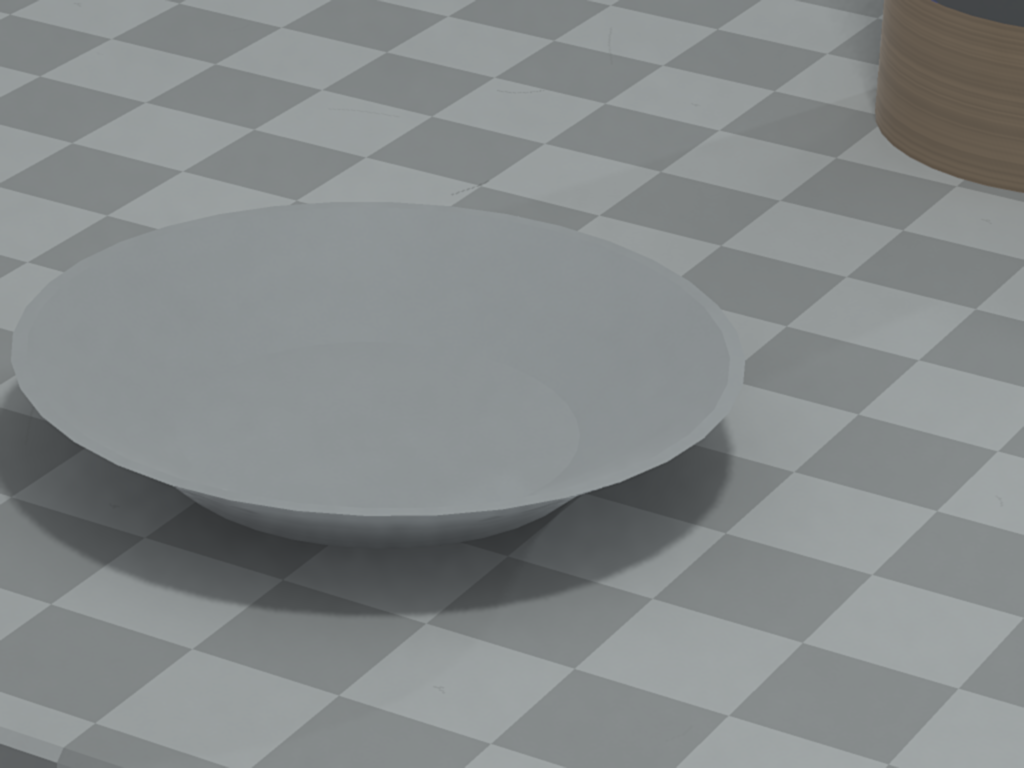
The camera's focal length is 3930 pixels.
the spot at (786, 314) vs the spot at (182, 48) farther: the spot at (182, 48)
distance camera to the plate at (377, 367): 0.800 meters
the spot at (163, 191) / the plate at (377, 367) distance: 0.110 meters
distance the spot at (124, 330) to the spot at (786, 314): 0.146 meters
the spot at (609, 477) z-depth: 0.720 meters
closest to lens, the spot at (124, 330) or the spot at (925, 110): the spot at (124, 330)
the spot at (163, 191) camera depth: 0.888 meters
